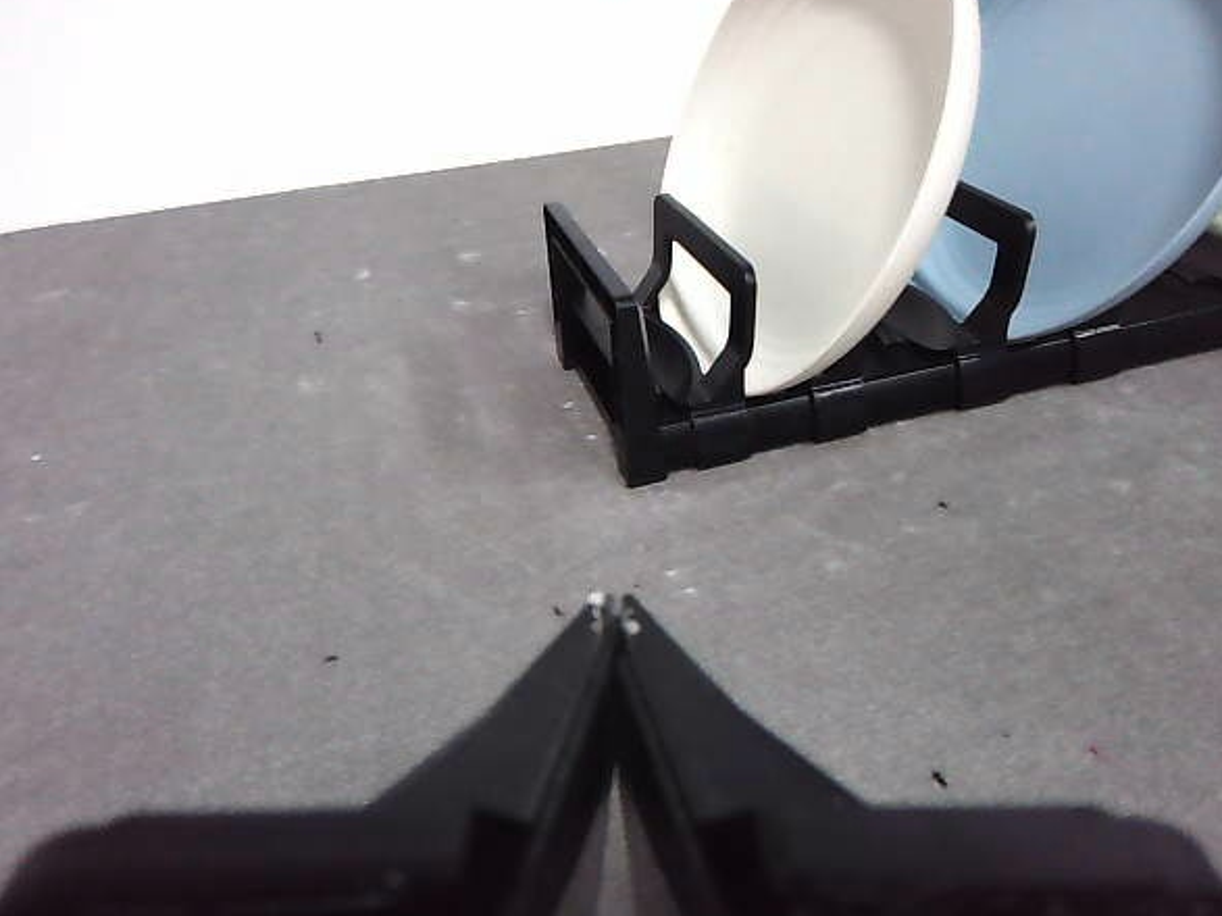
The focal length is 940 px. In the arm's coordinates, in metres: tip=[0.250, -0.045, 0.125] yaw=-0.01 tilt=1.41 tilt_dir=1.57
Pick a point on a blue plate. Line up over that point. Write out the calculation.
Blue plate: at (1118, 132)
Where the gripper would land: below the image
Offset right in the image ≈ 0.213 m
Offset up in the image ≈ 0.310 m
Image right, in the arm's axes = (cos(yaw), sin(yaw)) = (cos(-0.01), sin(-0.01)) = (1.000, -0.010)
Image up, in the arm's axes = (-sin(yaw), cos(yaw)) = (0.010, 1.000)
Move = offset right × image right + offset up × image up = 0.213 × (1.000, -0.010) + 0.310 × (0.010, 1.000) = (0.216, 0.308) m
Goal = tip + move = (0.250, -0.045) + (0.216, 0.308) = (0.466, 0.263) m
Length of the move = √(0.216² + 0.308²) = 0.376 m
Lined up before moving (within 0.02 m)? 0.376 ≥ 0.02, so no
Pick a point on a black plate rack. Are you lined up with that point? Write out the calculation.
Black plate rack: at (677, 415)
Where the gripper would land: below the image
Offset right in the image ≈ 0.019 m
Offset up in the image ≈ 0.227 m
Image right, in the arm's axes = (cos(yaw), sin(yaw)) = (cos(-0.01), sin(-0.01)) = (1.000, -0.010)
Image up, in the arm's axes = (-sin(yaw), cos(yaw)) = (0.010, 1.000)
Move = offset right × image right + offset up × image up = 0.019 × (1.000, -0.010) + 0.227 × (0.010, 1.000) = (0.021, 0.227) m
Goal = tip + move = (0.250, -0.045) + (0.021, 0.227) = (0.271, 0.182) m
Length of the move = √(0.021² + 0.227²) = 0.228 m
Lined up (within 0.02 m)? 0.228 ≥ 0.02, so no
